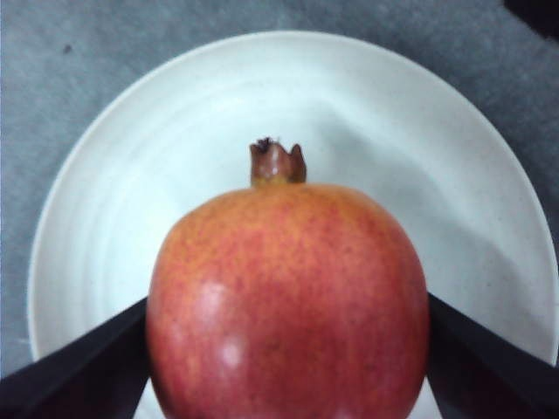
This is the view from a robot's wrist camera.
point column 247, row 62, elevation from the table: 1.9 cm
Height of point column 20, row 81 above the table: 0.0 cm
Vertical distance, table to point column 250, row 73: 1.7 cm
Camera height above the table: 17.2 cm
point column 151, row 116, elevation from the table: 1.7 cm
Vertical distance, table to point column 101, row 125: 2.4 cm
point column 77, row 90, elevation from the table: 0.0 cm
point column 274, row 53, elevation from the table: 2.1 cm
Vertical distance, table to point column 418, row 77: 2.1 cm
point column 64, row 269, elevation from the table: 1.7 cm
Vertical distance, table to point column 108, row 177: 1.5 cm
